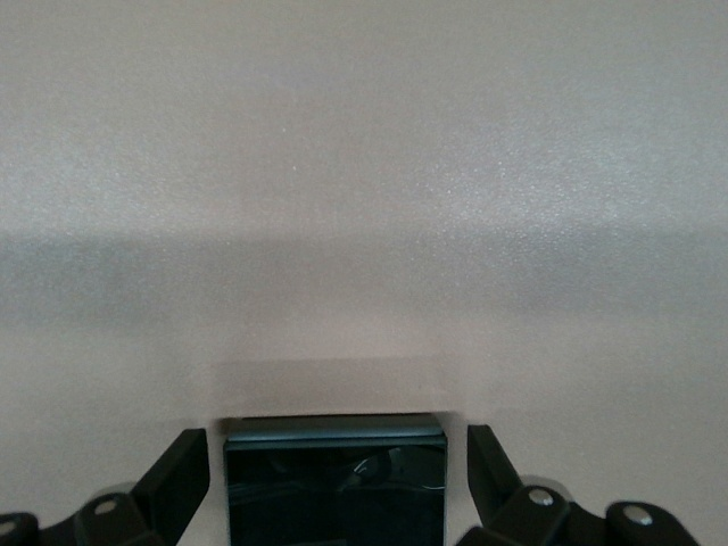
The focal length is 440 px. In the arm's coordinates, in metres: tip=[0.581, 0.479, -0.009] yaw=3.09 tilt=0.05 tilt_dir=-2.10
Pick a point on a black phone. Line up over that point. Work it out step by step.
Black phone: at (336, 478)
Going straight down, the gripper lands at: (337, 435)
Gap right in the picture ≈ 0.000 m
Gap up in the picture ≈ -0.003 m
Picture right, in the arm's axes = (cos(yaw), sin(yaw)) = (cos(3.09), sin(3.09)) = (-0.999, 0.052)
Picture up, in the arm's axes = (-sin(yaw), cos(yaw)) = (-0.052, -0.999)
Move = gap right * picture right + gap up * picture up = 0.000 * (-0.999, 0.052) + (-0.003) * (-0.052, -0.999) = (0.000, 0.003) m
Goal = tip + move = (0.581, 0.479) + (0.000, 0.003) = (0.581, 0.482) m
Length of the move = sqrt(0.000^2 + 0.003^2) = 0.003 m
Already lined up (within 0.02 m)? 0.003 < 0.02, so yes
